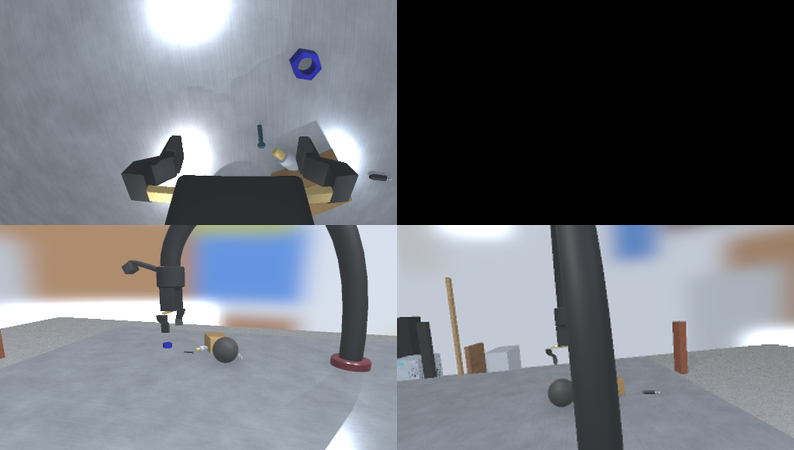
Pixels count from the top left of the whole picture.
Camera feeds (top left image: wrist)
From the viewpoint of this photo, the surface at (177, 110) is 26 centimeters away.
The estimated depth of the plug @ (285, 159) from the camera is 26 centimeters.
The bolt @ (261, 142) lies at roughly 26 centimeters from the camera.
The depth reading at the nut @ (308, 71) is 21 centimeters.
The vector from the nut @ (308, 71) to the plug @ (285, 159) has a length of 10 centimeters.
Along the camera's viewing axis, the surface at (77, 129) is 30 centimeters out.
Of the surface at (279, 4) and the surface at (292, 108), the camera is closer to the surface at (279, 4).
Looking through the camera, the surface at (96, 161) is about 32 centimeters away.
